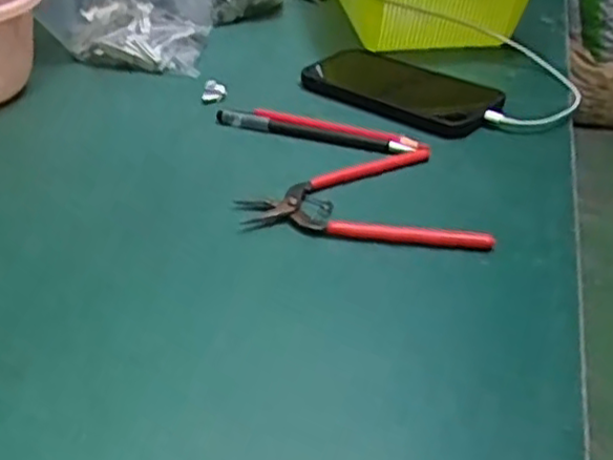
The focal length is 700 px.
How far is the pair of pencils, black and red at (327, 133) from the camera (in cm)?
53.5
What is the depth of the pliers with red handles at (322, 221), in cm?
46.9
